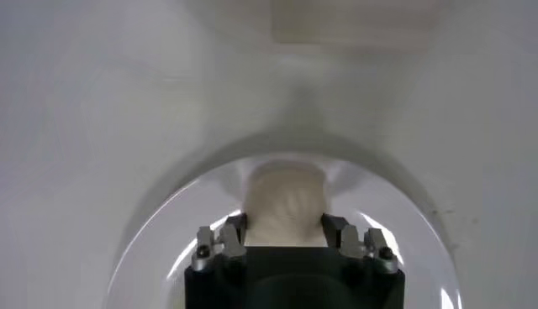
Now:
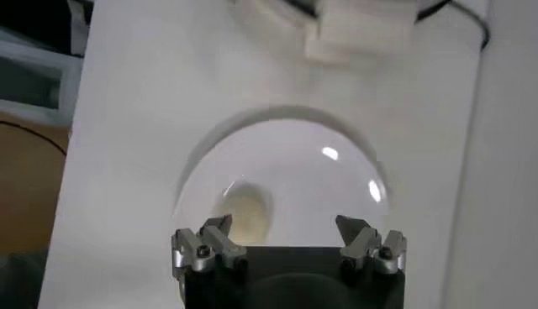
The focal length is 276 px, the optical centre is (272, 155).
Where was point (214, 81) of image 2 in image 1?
[151, 114]
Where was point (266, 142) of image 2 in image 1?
[230, 203]
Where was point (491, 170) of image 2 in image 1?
out of view
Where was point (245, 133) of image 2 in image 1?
[197, 191]
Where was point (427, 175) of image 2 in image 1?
[487, 229]
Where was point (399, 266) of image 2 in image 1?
on the gripper
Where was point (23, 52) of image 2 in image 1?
out of view
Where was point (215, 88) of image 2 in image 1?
[153, 125]
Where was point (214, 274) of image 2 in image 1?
on the gripper
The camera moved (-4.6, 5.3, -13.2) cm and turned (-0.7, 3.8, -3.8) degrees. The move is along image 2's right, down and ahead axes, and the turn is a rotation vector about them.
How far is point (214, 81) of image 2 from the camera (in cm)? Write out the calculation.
Match in image 1: (151, 114)
Lens distortion: small
Corrected for the turn = (151, 114) rotated by (0.7, -3.8, 3.8) degrees = (131, 100)
Disparity in x = 131 − 214 = -83 px
Pixels from centre = 131 − 272 = -141 px
Depth = (focal length × move right − pixels from centre × move ahead) / disparity = (276 × (-4.6) − (-141) × (-13.2)) / (-83) = (-1269.6 − 1861.2) / (-83) = -3130.8 / (-83) = 37.7 cm
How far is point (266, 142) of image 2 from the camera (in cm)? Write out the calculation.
Match in image 1: (230, 203)
Lens distortion: small
Corrected for the turn = (230, 203) rotated by (0.7, -3.8, 3.8) degrees = (208, 197)
Disparity in x = 208 − 266 = -58 px
Pixels from centre = 208 − 272 = -64 px
Depth = (focal length × move right − pixels from centre × move ahead) / disparity = (276 × (-4.6) − (-64) × (-13.2)) / (-58) = (-1269.6 − 844.8) / (-58) = -2114.4 / (-58) = 36.5 cm
